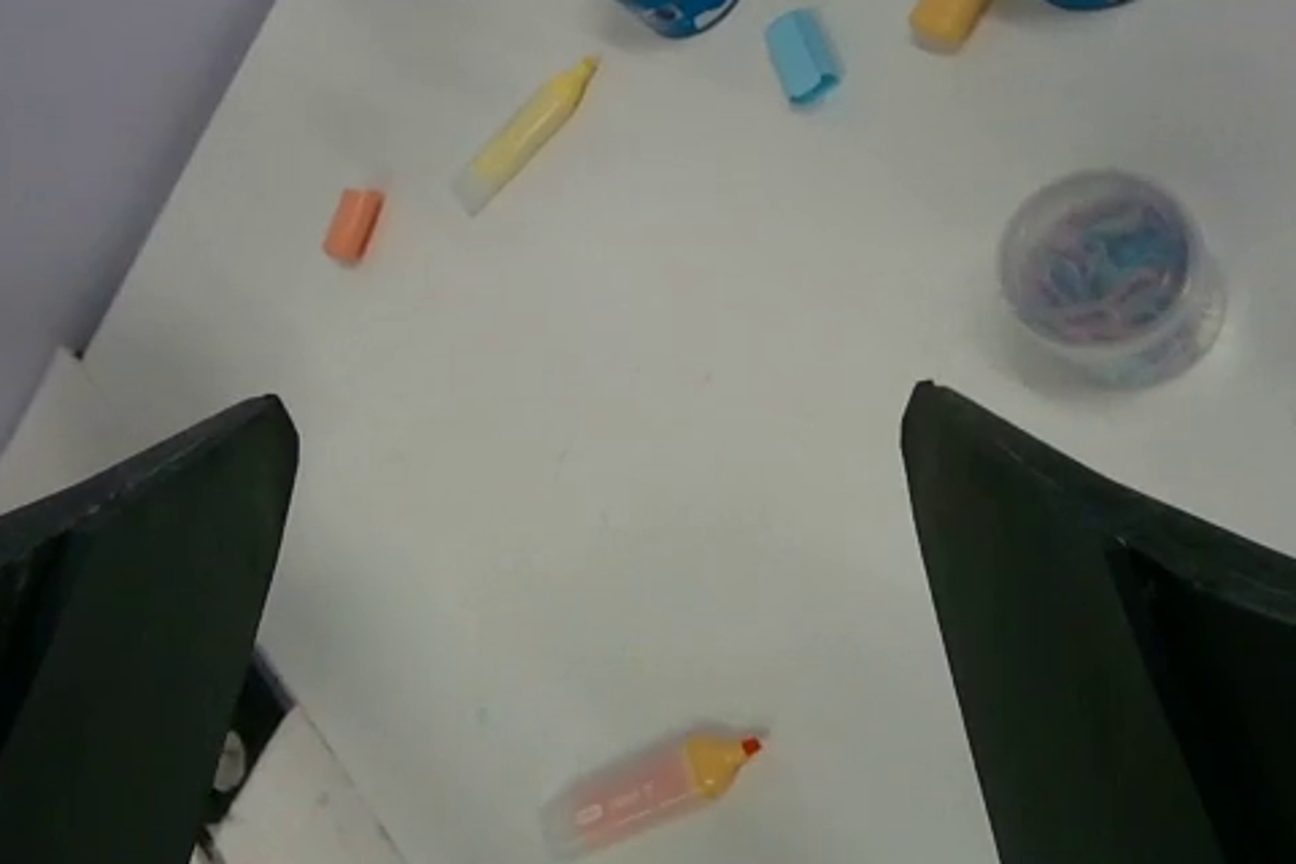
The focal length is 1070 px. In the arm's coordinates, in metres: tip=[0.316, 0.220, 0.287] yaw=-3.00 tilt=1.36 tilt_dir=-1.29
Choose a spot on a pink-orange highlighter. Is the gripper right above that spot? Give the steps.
Pink-orange highlighter: at (679, 773)
Where the gripper would land: (1079, 611)
Error right in the picture: about -0.150 m
Error up in the picture: about -0.045 m
Picture right, in the arm's axes = (cos(yaw), sin(yaw)) = (cos(-3.00), sin(-3.00)) = (-0.990, -0.141)
Picture up, in the arm's axes = (-sin(yaw), cos(yaw)) = (0.141, -0.990)
Move = error right * picture right + error up * picture up = -0.150 * (-0.990, -0.141) + (-0.045) * (0.141, -0.990) = (0.142, 0.066) m
Target = tip + move = (0.316, 0.220) + (0.142, 0.066) = (0.458, 0.286) m
Distance to move = sqrt(0.142^2 + 0.066^2) = 0.157 m
Lined up (within 0.02 m)? 0.157 >= 0.02, so no
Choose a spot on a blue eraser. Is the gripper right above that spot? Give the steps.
Blue eraser: at (800, 49)
Where the gripper would land: (1079, 611)
Error right in the picture: about -0.067 m
Error up in the picture: about 0.234 m
Picture right, in the arm's axes = (cos(yaw), sin(yaw)) = (cos(-3.00), sin(-3.00)) = (-0.990, -0.141)
Picture up, in the arm's axes = (-sin(yaw), cos(yaw)) = (0.141, -0.990)
Move = error right * picture right + error up * picture up = -0.067 * (-0.990, -0.141) + 0.234 * (0.141, -0.990) = (0.099, -0.222) m
Target = tip + move = (0.316, 0.220) + (0.099, -0.222) = (0.415, -0.002) m
Distance to move = sqrt(0.099^2 + (-0.222)^2) = 0.243 m
Lined up (within 0.02 m)? 0.243 >= 0.02, so no
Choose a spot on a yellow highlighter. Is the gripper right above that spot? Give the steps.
Yellow highlighter: at (554, 103)
Where the gripper would land: (1079, 611)
Error right in the picture: about -0.204 m
Error up in the picture: about 0.263 m
Picture right, in the arm's axes = (cos(yaw), sin(yaw)) = (cos(-3.00), sin(-3.00)) = (-0.990, -0.141)
Picture up, in the arm's axes = (-sin(yaw), cos(yaw)) = (0.141, -0.990)
Move = error right * picture right + error up * picture up = -0.204 * (-0.990, -0.141) + 0.263 * (0.141, -0.990) = (0.239, -0.232) m
Target = tip + move = (0.316, 0.220) + (0.239, -0.232) = (0.555, -0.012) m
Distance to move = sqrt(0.239^2 + (-0.232)^2) = 0.333 m
Lined up (within 0.02 m)? 0.333 >= 0.02, so no
